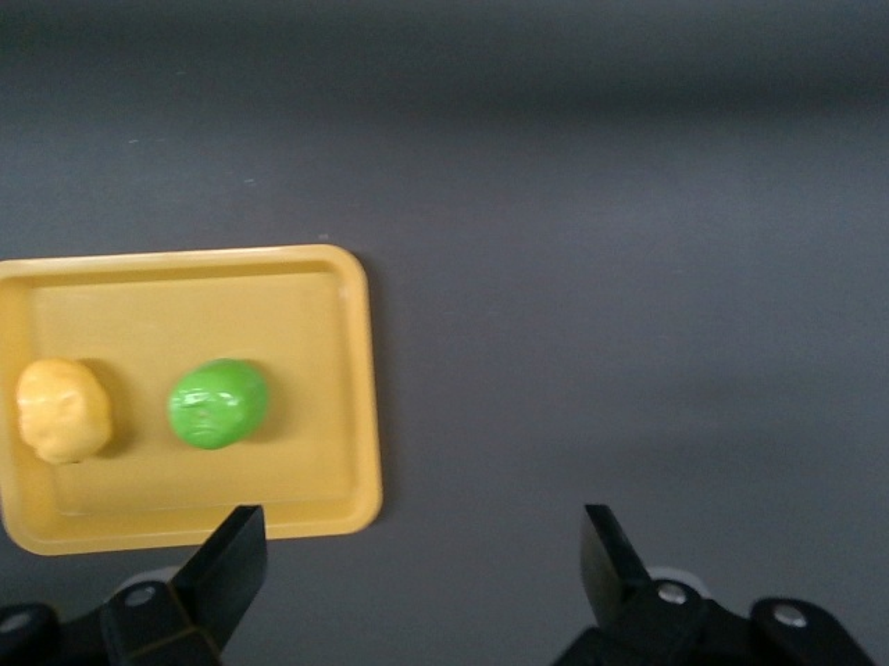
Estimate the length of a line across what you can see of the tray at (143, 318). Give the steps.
Actual size ≈ 26.1 cm
Opposite edges: (178, 253), (193, 542)
Apparent size = sqrt((193 - 178)^2 + (542 - 253)^2) = 289 px
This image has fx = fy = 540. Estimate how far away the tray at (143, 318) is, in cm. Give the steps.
Distance from the camera = focal length * actual size / apparent size = 540 * 26.1 / 289 = 48.8 cm
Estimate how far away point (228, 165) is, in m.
0.473
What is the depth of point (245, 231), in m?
0.480
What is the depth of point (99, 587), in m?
0.512
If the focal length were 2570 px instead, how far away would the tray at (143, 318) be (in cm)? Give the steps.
Distance from the camera = focal length * actual size / apparent size = 2570 * 26.1 / 289 = 232.1 cm
